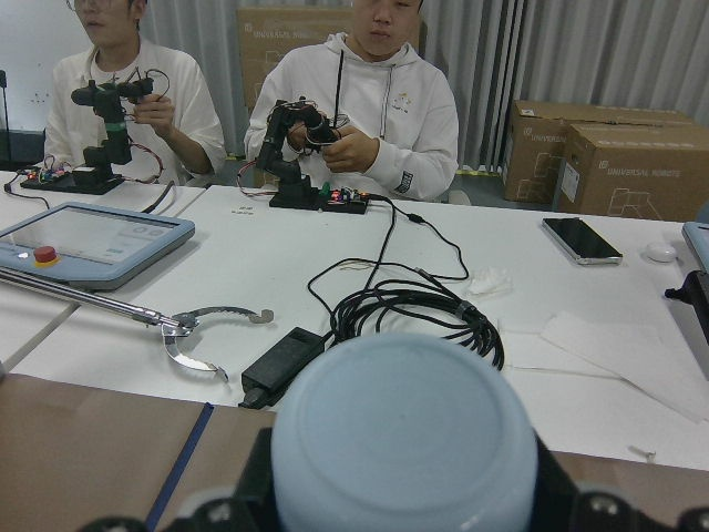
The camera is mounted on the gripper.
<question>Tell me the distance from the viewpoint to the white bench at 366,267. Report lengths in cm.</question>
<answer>The camera is 84.9 centimeters from the white bench at 366,267.</answer>
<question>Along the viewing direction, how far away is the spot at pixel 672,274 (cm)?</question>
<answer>It's about 84.6 centimeters away.</answer>
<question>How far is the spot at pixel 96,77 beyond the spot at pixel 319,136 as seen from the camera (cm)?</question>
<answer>The spot at pixel 96,77 is farther by 27.7 centimeters.</answer>
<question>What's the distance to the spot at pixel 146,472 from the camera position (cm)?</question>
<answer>The camera is 41.8 centimeters from the spot at pixel 146,472.</answer>
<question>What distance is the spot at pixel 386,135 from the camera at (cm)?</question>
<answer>134.6 centimeters.</answer>
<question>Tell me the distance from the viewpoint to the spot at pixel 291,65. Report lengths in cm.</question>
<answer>Around 138.9 centimeters.</answer>
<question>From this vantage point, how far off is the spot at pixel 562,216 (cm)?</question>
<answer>The camera is 100.7 centimeters from the spot at pixel 562,216.</answer>
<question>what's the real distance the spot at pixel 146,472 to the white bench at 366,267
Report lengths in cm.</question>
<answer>My estimate is 49.8 centimeters.</answer>
